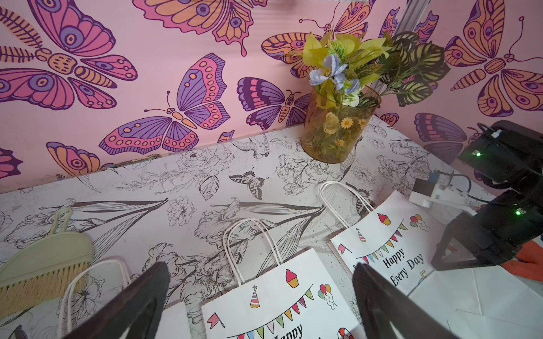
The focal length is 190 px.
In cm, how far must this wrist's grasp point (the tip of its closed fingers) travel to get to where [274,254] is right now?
26.7

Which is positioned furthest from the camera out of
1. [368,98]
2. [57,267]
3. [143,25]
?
[368,98]

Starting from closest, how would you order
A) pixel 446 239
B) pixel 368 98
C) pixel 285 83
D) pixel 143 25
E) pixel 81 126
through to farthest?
pixel 446 239
pixel 143 25
pixel 81 126
pixel 368 98
pixel 285 83

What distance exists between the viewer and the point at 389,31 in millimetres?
613

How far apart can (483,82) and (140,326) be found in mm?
801

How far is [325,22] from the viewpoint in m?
0.499

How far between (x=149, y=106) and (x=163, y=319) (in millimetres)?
379

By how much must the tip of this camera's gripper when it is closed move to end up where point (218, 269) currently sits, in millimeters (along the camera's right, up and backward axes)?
(-75, -111, -224)

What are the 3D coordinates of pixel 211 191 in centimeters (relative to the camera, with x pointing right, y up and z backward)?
(-11.5, -5.3, -42.4)

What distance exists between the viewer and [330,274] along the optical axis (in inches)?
12.97

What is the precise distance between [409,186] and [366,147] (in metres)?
0.155

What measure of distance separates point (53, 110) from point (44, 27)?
13.2 cm

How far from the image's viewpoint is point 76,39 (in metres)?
0.313

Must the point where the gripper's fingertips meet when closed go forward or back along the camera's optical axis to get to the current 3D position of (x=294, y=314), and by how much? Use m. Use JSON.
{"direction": "forward", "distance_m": 0.188}

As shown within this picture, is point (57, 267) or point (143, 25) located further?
point (143, 25)

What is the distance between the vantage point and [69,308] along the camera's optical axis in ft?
0.867

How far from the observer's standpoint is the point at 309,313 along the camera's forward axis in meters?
0.287

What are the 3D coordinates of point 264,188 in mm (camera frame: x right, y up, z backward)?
(4, -49, -445)

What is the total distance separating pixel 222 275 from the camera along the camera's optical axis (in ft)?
1.025

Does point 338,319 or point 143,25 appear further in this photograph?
point 143,25

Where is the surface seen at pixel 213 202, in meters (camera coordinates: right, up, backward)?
(-0.105, -0.072, -0.406)

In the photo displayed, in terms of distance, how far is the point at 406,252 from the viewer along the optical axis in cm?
37.1

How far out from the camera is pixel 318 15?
0.478 m

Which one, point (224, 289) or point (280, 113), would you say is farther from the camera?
point (280, 113)

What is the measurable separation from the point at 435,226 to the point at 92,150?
773mm

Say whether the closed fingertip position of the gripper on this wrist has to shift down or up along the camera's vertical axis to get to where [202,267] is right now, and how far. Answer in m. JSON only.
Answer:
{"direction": "down", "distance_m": 0.108}

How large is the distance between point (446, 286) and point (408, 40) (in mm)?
472
